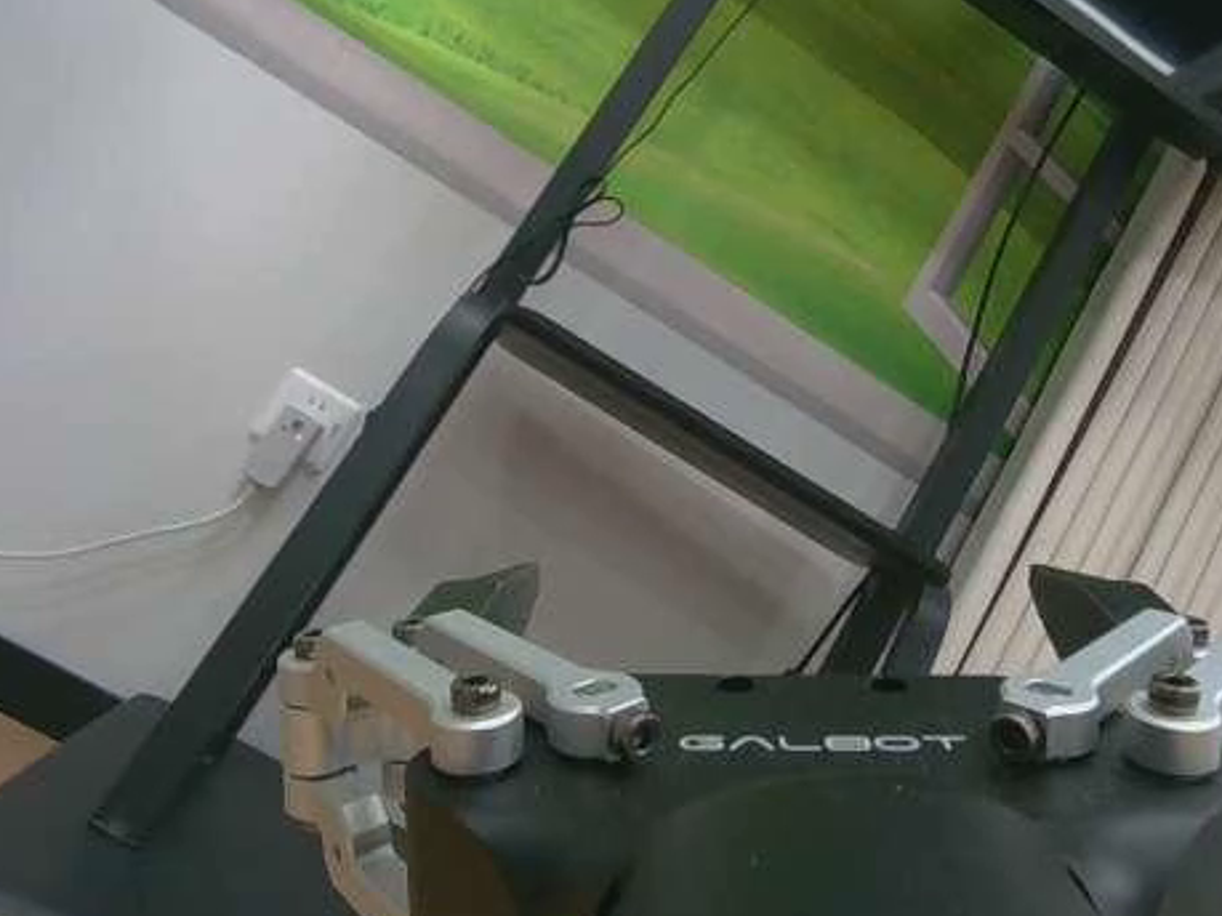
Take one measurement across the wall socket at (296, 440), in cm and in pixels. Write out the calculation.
Actual size ≈ 12.0 cm
Edges: (265, 487), (331, 390)
Size in the image = sqrt((331 - 265)^2 + (487 - 390)^2) = 117 px
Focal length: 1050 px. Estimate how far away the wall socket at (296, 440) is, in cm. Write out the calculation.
Depth = focal length * actual size / size in the image = 1050 * 12.0 / 117 = 107.7 cm
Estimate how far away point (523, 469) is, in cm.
117.0
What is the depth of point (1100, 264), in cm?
133.9
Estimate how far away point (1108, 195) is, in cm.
122.0
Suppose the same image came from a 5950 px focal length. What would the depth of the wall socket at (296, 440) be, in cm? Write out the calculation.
Depth = focal length * actual size / size in the image = 5950 * 12.0 / 117 = 610.3 cm
